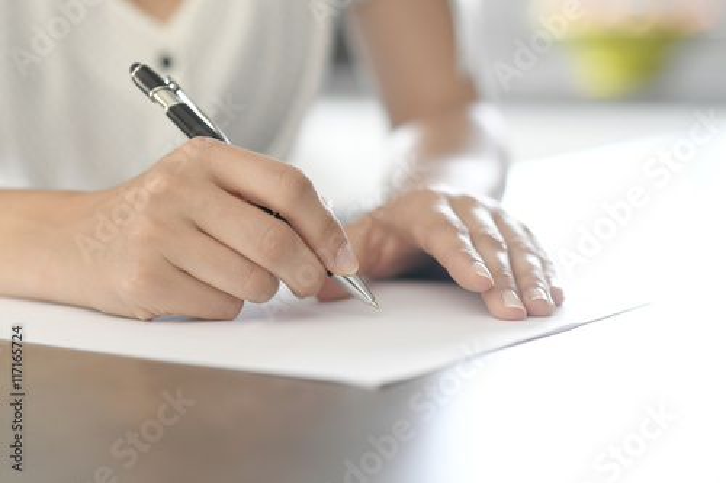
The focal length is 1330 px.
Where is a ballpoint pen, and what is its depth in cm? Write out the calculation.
Position in the image: (206, 128)
Opposite edges: (134, 64), (375, 305)
Span in the image = sqrt((375 - 134)^2 + (305 - 64)^2) = 341 px
Physical span ≈ 12.9 cm
Depth = focal length * physical span / span in the image = 1330 * 12.9 / 341 = 50.3 cm
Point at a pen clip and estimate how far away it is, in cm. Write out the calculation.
Position in the image: (193, 106)
Opposite edges: (166, 79), (228, 142)
Span in the image = sqrt((228 - 166)^2 + (142 - 79)^2) = 88 px
Physical span ≈ 3.4 cm
Depth = focal length * physical span / span in the image = 1330 * 3.4 / 88 = 51.4 cm
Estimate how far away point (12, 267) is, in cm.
52.0
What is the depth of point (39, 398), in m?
0.416
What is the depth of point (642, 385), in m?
0.441
